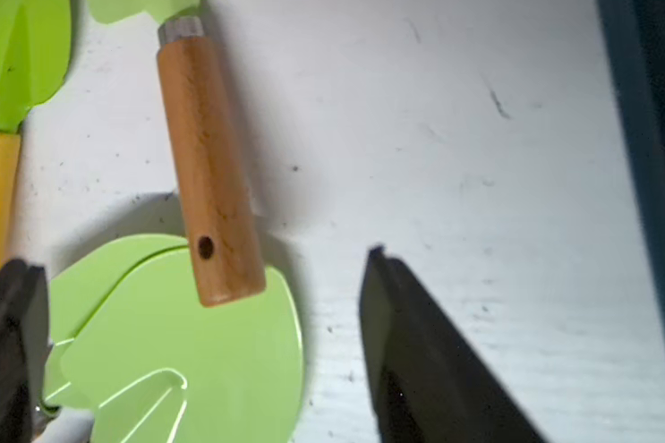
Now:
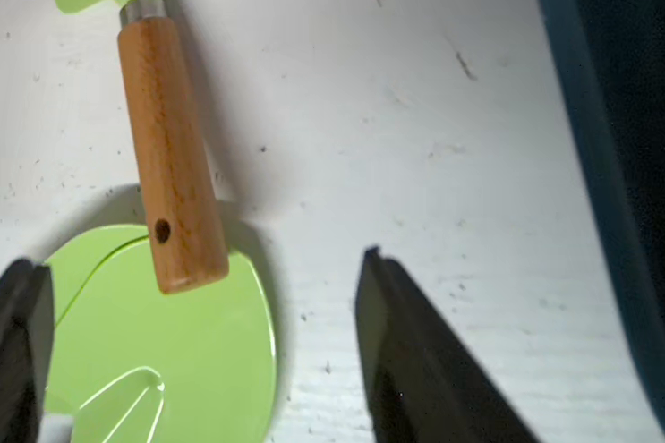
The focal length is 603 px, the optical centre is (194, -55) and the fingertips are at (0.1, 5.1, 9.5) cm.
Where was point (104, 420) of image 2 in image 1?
[125, 417]
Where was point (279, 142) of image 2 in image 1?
[312, 162]
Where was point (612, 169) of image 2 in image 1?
out of view
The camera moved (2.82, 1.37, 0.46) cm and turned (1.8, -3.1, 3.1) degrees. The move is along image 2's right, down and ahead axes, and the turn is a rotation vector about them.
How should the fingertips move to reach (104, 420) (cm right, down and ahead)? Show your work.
Match in image 1: (125, 417)
Lens distortion: small
Corrected for the turn = (125, 417) rotated by (-1.8, 3.1, -3.1) degrees = (183, 449)
Parallax in x = 183 − 104 = 79 px
Pixels from centre = 183 − 194 = -11 px
Depth = (focal length × move right − pixels from centre × move ahead) / parallax = (603 × 2.82 − (-11) × 0.46) / 79 = (1700.46 − (-5.06)) / 79 = 1705.52 / 79 = 21.6 cm
Right of the camera ≈ -3.2 cm
Down from the camera ≈ 15.9 cm
From the fingertips = (right, down, depth) − fingertips = (-3.2, 15.9, 21.6) − (0.1, 5.1, 9.5) = (-3.3, 10.8, 12.1) cm
If I closed now, would that point be between the fingertips? no
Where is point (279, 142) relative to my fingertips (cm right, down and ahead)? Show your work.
Match in image 1: (312, 162)
Lens distortion: small
Corrected for the turn = (312, 162) rotated by (-1.8, 3.1, -3.1) degrees = (360, 179)
Parallax in x = 360 − 279 = 81 px
Pixels from centre = 360 − 194 = 166 px
Depth = (focal length × move right − pixels from centre × move ahead) / parallax = (603 × 2.82 − 166 × 0.46) / 81 = (1700.46 − 76.36) / 81 = 1624.1 / 81 = 20.1 cm
Right of the camera ≈ 2.8 cm
Down from the camera ≈ 6.1 cm
From the fingertips = (right, down, depth) − fingertips = (2.8, 6.1, 20.1) − (0.1, 5.1, 9.5) = (2.7, 1.0, 10.6) cm
If I closed now, would that point be between the fingertips? no
